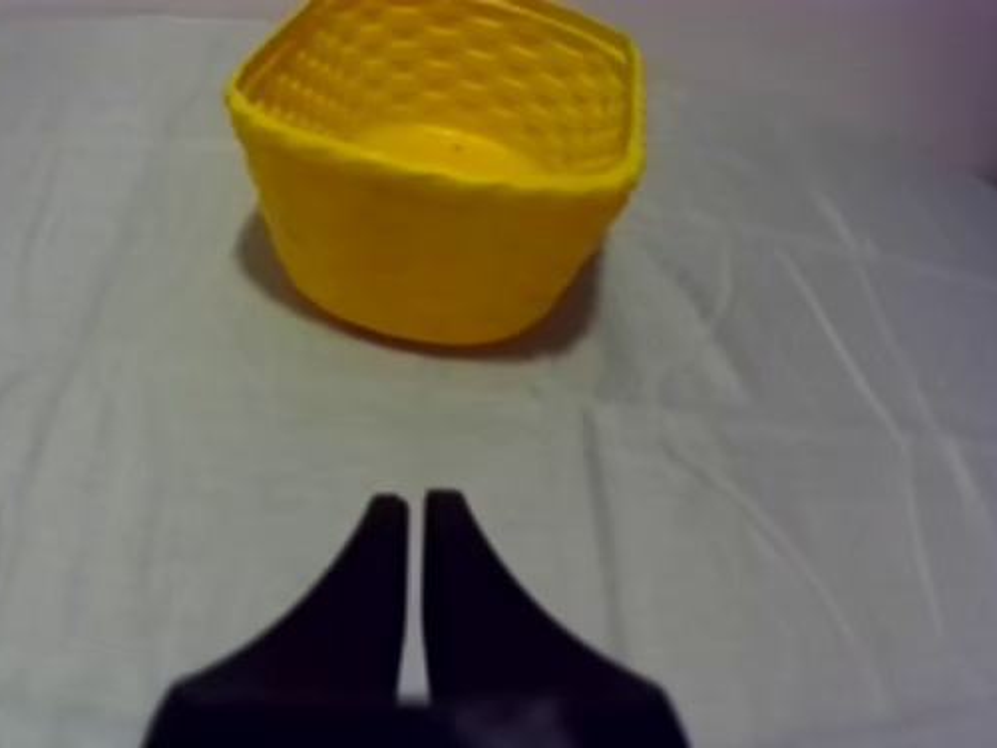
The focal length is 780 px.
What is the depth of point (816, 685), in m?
0.27
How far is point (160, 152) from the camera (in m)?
0.42
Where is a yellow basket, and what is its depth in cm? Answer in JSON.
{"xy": [434, 112], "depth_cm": 46.4}
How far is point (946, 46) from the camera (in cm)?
54.0
